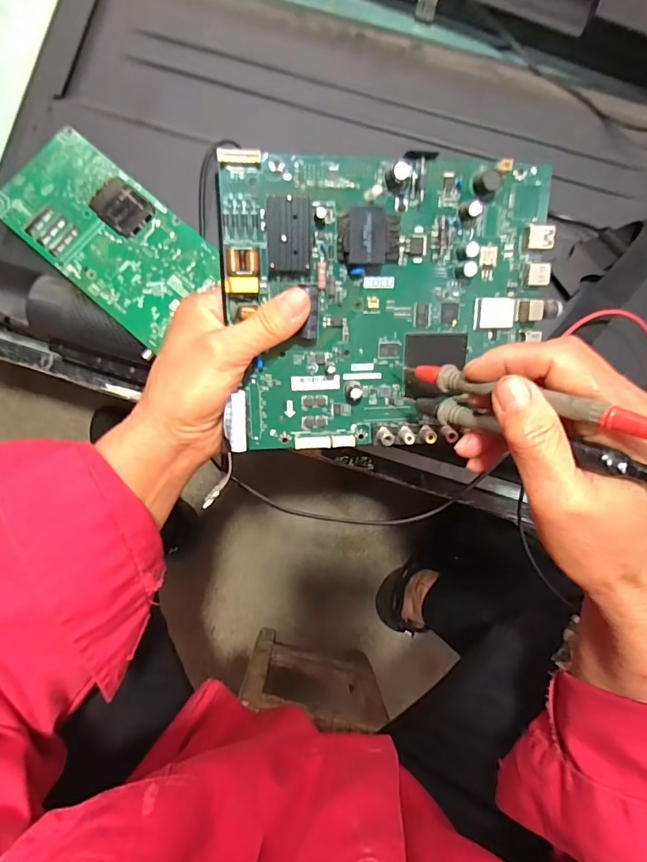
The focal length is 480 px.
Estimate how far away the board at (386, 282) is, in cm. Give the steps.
Edge pixels: (222, 299), (557, 302)
Real size ≈ 20.2 cm
Size in the image = √((557 - 222)² + (302 - 299)²) = 335 px
Distance = focal length × real size / size in the image = 480 × 20.2 / 335 = 28.9 cm
